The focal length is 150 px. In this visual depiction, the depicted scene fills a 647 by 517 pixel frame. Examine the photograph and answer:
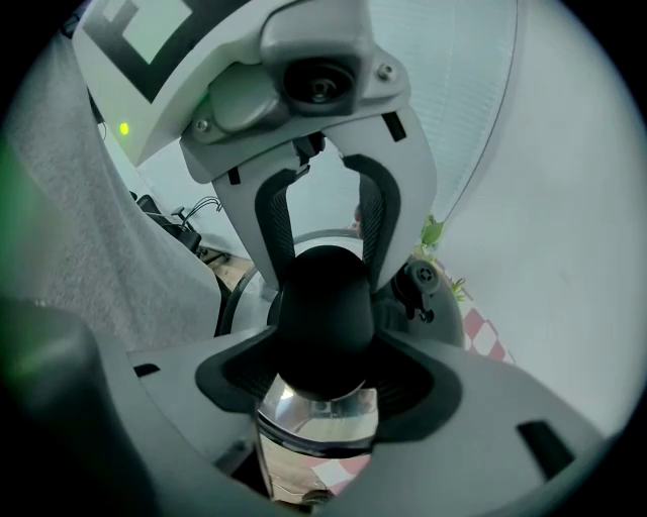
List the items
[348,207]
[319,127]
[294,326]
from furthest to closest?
1. [348,207]
2. [294,326]
3. [319,127]

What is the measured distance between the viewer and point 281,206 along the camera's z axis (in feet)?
0.36

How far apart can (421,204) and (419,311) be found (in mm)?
77

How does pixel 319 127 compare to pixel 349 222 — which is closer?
pixel 319 127

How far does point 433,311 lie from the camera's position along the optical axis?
0.10 m

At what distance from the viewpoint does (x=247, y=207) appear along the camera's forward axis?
8.8cm

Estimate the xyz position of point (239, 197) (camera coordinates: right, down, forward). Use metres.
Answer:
(-0.053, -0.036, 0.084)

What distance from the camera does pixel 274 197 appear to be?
97 mm

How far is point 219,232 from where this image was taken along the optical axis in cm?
119.0

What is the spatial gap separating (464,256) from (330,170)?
65.8 cm

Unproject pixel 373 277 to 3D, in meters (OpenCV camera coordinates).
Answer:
(0.033, 0.014, 0.100)

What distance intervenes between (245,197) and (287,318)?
77 millimetres

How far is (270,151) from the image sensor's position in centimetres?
6.8

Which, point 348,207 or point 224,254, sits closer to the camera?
point 348,207

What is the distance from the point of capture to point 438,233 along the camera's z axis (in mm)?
322

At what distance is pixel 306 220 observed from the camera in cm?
73.9
